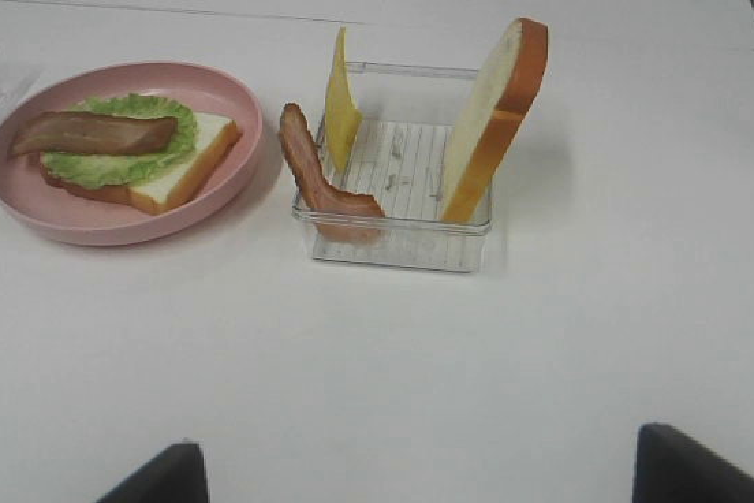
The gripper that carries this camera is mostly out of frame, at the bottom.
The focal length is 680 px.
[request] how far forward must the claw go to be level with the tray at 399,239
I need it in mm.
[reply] 339
